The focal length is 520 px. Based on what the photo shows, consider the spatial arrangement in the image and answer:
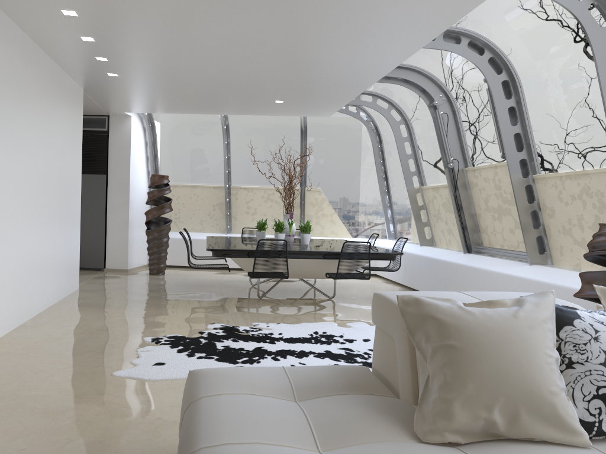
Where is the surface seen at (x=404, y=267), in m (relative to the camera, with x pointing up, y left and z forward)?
(-0.69, -1.73, 8.93)

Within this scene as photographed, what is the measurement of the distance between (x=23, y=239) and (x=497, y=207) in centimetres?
551

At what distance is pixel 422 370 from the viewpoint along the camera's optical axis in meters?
2.01

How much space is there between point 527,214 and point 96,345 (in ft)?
15.3

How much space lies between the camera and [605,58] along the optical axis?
14.0 ft

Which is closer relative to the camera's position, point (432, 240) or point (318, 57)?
point (318, 57)

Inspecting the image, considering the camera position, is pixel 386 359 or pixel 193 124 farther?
pixel 193 124

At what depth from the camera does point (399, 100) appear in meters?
8.52

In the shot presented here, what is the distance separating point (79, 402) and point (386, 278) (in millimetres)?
7624

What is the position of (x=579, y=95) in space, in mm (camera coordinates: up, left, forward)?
(1240, -2605, 4942)

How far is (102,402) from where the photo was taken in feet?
10.8

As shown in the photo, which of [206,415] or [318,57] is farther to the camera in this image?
[318,57]

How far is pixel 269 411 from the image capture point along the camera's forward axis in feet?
6.43

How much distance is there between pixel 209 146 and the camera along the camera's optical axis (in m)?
10.6

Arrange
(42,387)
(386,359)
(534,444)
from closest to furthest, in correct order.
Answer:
1. (534,444)
2. (386,359)
3. (42,387)

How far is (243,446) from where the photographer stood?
166 centimetres

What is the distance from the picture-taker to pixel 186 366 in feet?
13.3

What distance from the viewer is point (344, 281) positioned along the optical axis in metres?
9.60

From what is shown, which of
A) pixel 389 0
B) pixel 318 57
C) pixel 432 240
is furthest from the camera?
pixel 432 240

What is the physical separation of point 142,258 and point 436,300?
30.3ft

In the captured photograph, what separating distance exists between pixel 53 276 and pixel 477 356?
5846 mm

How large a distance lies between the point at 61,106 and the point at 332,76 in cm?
337

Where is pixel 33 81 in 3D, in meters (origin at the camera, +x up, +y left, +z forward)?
(1.51, 2.80, 5.45)
